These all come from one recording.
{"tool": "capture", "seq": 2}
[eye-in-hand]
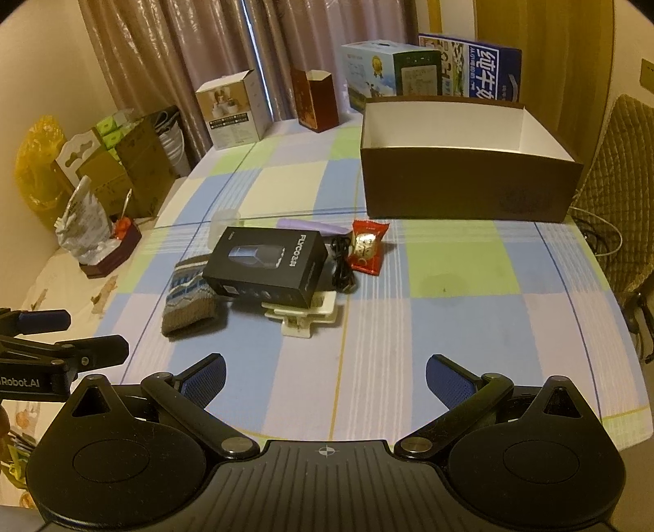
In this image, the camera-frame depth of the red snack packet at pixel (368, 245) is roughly 38.9 cm.
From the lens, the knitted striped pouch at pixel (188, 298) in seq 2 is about 36.8 cm away.
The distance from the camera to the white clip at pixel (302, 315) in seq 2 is 33.3 cm.
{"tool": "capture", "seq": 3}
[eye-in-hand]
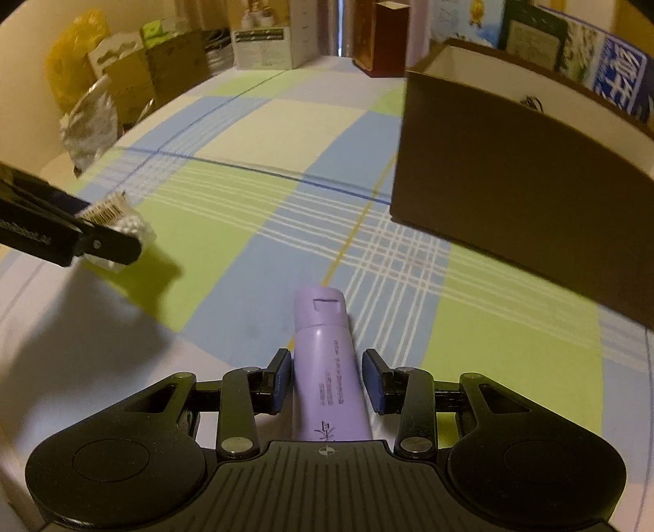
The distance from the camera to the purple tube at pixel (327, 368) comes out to 12.5 cm.
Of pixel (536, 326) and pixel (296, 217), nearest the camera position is pixel (536, 326).
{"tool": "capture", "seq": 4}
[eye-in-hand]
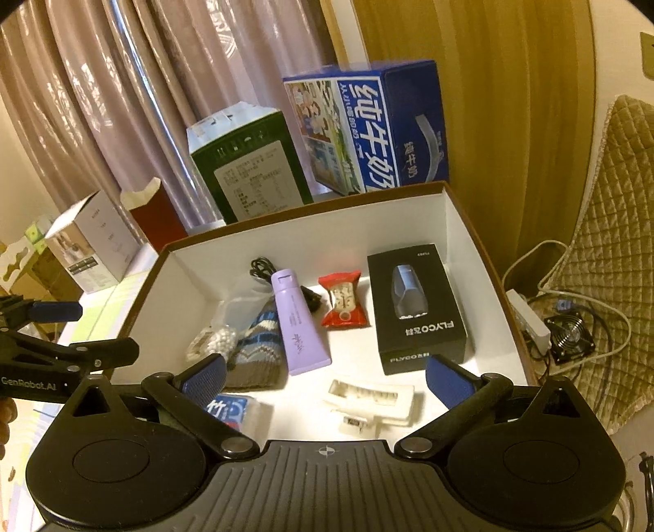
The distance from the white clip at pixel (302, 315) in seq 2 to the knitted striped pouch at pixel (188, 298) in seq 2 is 15.7 cm.
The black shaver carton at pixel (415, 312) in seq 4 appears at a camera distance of 27.2 cm.
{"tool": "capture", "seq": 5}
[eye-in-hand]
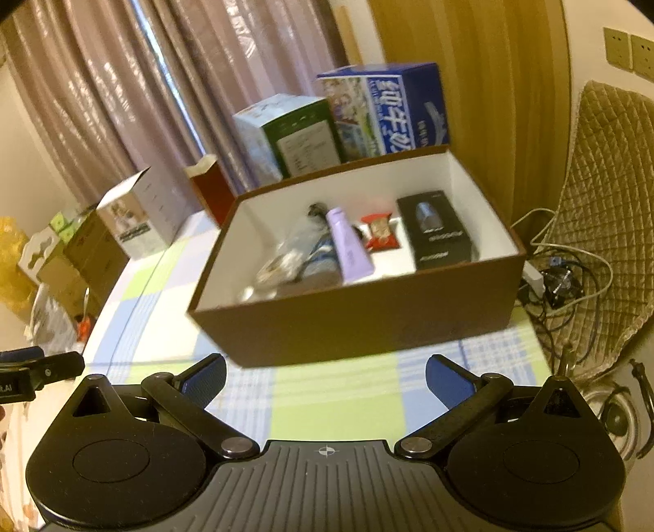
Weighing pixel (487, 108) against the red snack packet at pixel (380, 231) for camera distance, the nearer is the red snack packet at pixel (380, 231).
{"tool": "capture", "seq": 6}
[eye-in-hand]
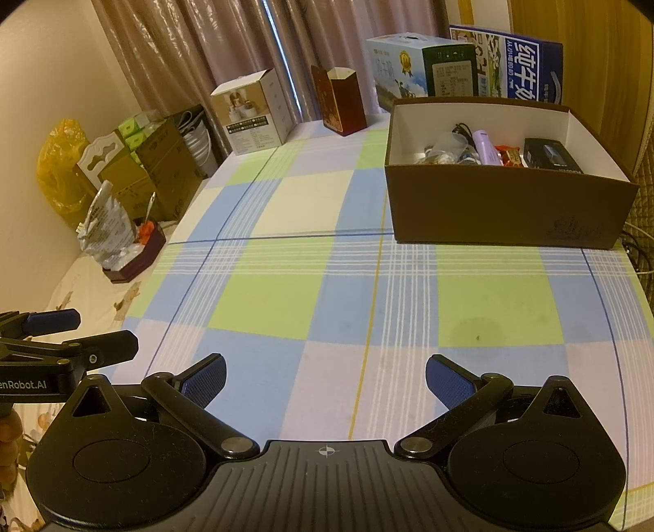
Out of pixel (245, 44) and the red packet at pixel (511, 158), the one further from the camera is pixel (245, 44).
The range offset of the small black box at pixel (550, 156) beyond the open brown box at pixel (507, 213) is 5.9 cm.
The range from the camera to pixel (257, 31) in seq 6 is 110.4 cm.
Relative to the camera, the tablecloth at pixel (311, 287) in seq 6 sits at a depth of 39.6 cm.
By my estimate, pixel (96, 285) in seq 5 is 108.1 cm from the camera.
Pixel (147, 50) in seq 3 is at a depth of 70.7 cm.
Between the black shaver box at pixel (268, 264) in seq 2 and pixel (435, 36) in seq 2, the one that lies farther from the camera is pixel (435, 36) in seq 2.
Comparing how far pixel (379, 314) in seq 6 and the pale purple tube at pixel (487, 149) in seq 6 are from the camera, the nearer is pixel (379, 314) in seq 6.
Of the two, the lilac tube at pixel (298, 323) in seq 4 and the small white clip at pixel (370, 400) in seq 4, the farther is the lilac tube.
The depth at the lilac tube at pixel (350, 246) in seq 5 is 43.2 cm.
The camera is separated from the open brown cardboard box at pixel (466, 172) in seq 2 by 37.0 cm.
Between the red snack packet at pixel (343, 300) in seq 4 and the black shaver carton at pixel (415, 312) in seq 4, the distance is 8.8 cm.
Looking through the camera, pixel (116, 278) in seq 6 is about 101.0 cm away.
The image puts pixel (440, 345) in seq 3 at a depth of 17.5 cm.
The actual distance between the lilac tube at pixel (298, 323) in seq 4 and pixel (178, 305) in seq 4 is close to 16.6 cm.
